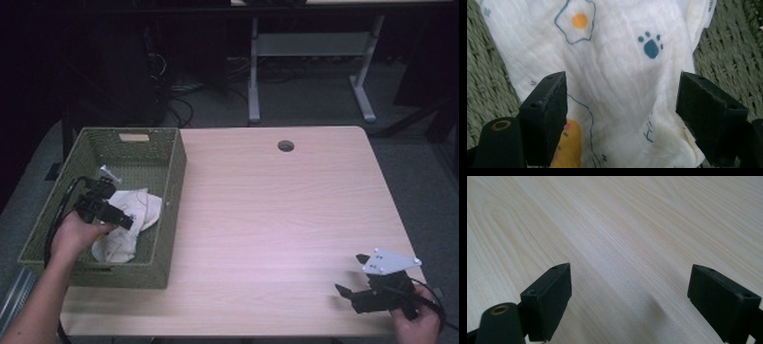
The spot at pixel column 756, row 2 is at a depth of 0.15 m.
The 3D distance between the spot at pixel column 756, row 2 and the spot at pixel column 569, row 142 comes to 0.17 m.
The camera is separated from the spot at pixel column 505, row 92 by 0.14 m.
